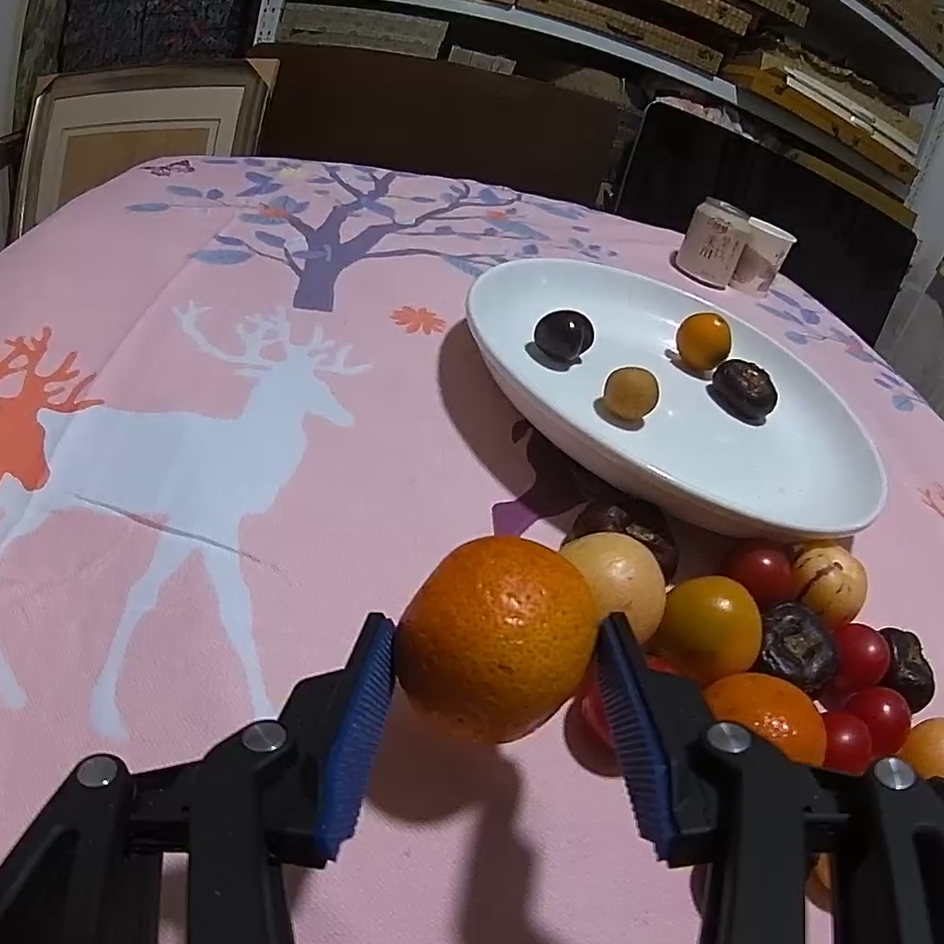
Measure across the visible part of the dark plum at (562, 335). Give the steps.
Real size: about 3.1 cm
Edges: (543, 355), (583, 315)
Size in pixels = sqrt((583 - 543)^2 + (355 - 315)^2) = 57 px
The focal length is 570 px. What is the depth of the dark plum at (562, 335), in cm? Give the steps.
Distance = focal length * real size / size in pixels = 570 * 3.1 / 57 = 31.0 cm
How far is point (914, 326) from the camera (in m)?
1.419
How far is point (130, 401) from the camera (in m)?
0.204
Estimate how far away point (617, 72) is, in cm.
116.5
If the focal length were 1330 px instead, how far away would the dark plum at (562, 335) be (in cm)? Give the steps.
Distance = focal length * real size / size in pixels = 1330 * 3.1 / 57 = 72.3 cm
